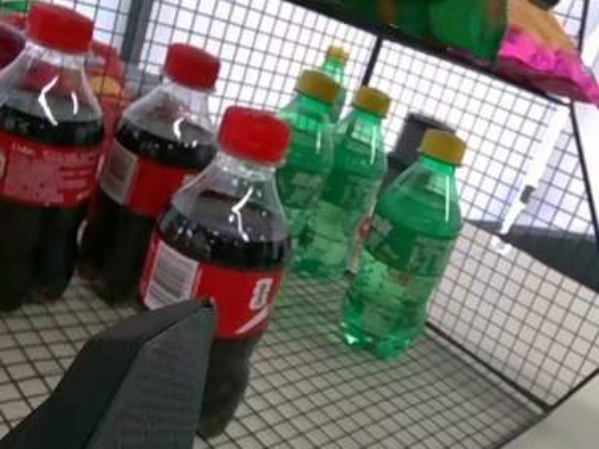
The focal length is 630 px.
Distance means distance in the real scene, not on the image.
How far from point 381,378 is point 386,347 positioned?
0.03 meters

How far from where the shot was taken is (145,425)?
2.96 inches

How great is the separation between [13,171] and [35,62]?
0.05 meters

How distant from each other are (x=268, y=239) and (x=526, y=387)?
286 millimetres

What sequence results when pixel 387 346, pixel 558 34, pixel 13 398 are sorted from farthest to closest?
pixel 387 346
pixel 558 34
pixel 13 398

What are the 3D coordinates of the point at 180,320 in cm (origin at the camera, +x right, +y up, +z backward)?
(-1.7, -1.4, -8.9)

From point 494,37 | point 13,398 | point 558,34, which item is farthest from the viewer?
point 558,34

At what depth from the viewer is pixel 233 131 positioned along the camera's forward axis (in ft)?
0.88

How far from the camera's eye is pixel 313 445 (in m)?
0.32

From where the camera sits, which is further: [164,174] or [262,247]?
[164,174]

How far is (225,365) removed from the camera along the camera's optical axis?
285mm

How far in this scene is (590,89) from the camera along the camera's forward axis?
346mm

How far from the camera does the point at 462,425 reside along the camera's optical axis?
0.38m

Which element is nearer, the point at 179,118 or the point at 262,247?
the point at 262,247

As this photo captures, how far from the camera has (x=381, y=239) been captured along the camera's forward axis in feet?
1.34

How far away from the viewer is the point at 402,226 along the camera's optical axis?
1.312ft

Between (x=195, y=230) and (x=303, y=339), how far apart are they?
17.6cm

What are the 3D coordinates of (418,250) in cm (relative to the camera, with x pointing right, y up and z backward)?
(7.7, -1.7, -40.0)

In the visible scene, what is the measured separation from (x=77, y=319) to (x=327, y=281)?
0.703ft

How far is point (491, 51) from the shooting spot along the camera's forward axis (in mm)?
250

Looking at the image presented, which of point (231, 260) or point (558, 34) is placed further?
point (558, 34)

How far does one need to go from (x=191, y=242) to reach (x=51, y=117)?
103 mm

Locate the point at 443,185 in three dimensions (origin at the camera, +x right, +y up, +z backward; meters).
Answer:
(0.094, 0.025, -0.401)
